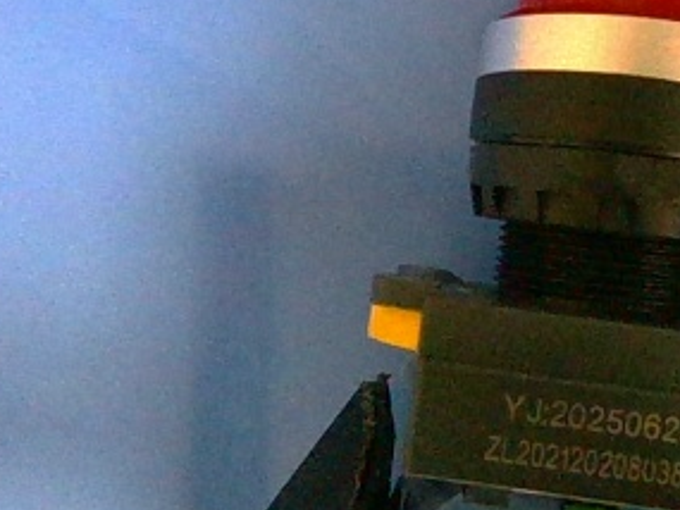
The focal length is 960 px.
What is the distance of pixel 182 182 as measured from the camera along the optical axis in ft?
0.40

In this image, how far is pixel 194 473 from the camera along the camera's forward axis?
4.73 inches

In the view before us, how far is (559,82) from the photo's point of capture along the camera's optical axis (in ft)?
0.26

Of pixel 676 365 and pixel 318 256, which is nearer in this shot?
pixel 676 365

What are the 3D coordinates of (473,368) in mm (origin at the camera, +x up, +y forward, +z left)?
(-9, 78, -11)

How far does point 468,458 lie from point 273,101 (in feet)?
0.19

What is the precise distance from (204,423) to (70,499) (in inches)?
0.76

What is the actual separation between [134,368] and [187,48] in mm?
41

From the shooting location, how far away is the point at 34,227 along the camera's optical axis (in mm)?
126

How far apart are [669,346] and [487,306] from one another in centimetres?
1.5

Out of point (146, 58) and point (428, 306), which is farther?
point (146, 58)

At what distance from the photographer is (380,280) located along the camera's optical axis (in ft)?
0.29

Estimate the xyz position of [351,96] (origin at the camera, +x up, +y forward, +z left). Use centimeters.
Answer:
(2.0, 11.8, -0.2)

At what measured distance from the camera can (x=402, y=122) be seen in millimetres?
116

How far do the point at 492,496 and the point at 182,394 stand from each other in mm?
53

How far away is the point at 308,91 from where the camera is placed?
0.12 meters

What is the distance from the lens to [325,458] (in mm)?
85

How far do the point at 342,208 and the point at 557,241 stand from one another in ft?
0.14

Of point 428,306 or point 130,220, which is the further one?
point 130,220

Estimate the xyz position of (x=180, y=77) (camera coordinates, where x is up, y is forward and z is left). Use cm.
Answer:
(2.3, 12.3, 2.0)

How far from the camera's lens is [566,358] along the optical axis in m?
0.08
